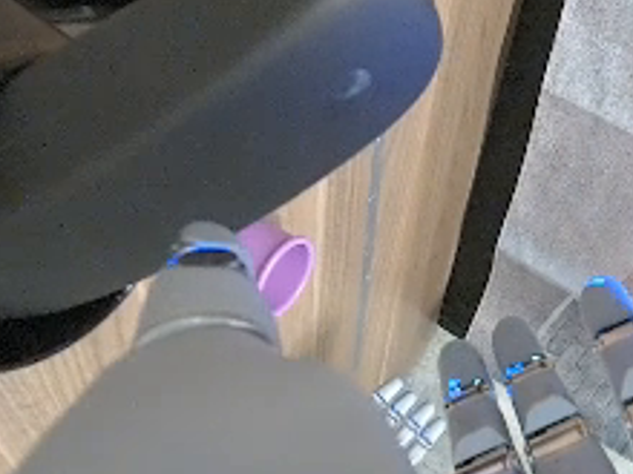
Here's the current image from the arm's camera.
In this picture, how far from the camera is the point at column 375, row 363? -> 89.9 cm from the camera.
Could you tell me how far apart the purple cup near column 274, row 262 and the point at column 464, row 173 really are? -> 44.3 cm
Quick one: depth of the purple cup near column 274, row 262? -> The depth is 45.2 cm.
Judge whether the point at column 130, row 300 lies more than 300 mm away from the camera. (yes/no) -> yes
